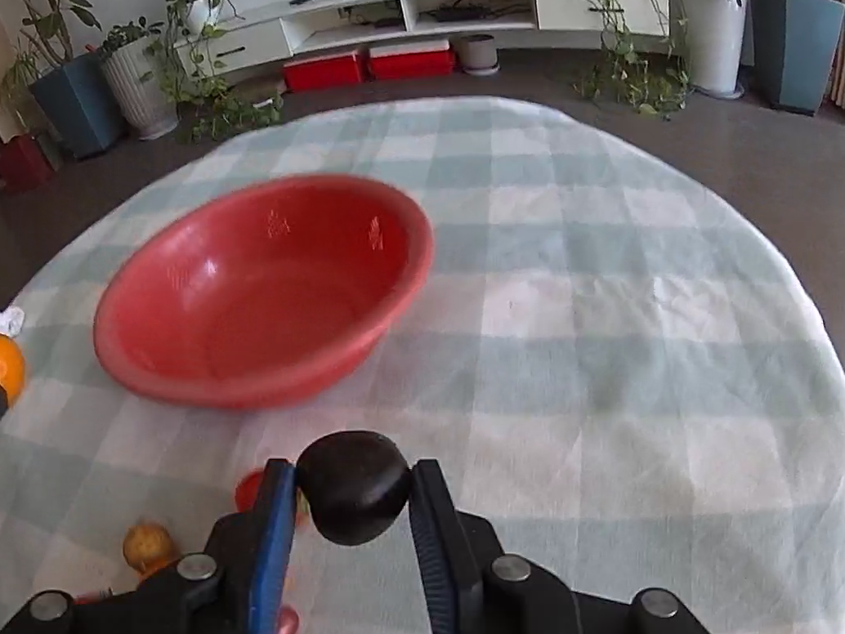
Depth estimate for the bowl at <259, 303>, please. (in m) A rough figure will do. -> 0.33 m
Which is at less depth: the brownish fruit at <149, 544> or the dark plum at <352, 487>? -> The dark plum
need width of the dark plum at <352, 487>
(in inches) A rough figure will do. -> 1 in
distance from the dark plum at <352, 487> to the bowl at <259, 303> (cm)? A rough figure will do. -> 23 cm
